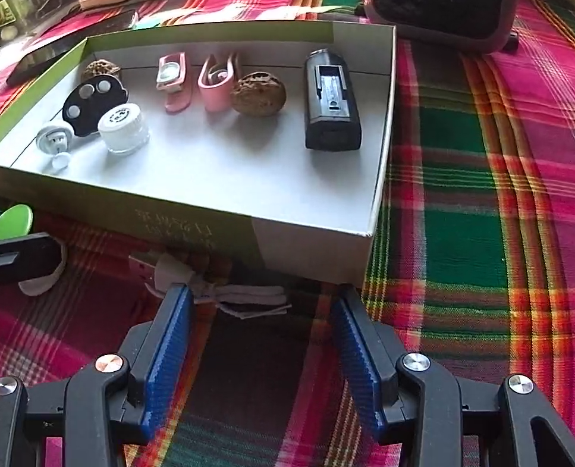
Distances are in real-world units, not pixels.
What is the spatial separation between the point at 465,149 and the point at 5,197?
274 millimetres

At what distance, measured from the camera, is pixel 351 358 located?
0.311 ft

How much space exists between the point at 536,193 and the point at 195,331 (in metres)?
0.166

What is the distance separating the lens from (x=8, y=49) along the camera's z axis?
1.305 feet

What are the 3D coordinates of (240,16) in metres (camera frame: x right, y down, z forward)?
(-0.040, -0.196, 0.289)

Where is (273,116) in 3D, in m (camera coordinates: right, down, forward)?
(-0.007, -0.064, 0.195)

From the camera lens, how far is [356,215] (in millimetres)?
151

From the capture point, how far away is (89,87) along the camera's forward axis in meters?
0.195

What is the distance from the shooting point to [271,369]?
12.1cm

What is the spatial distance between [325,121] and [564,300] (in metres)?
0.133

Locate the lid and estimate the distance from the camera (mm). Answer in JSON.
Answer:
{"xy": [9, 223], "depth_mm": 132}

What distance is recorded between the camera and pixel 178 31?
0.217m

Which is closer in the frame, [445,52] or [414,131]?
[414,131]

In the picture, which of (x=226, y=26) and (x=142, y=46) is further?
(x=142, y=46)

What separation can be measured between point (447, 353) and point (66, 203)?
17.6 cm

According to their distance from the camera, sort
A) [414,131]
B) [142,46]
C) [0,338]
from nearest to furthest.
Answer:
1. [0,338]
2. [414,131]
3. [142,46]

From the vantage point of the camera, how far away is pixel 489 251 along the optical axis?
13.6 centimetres

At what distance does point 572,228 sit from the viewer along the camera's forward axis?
0.444ft
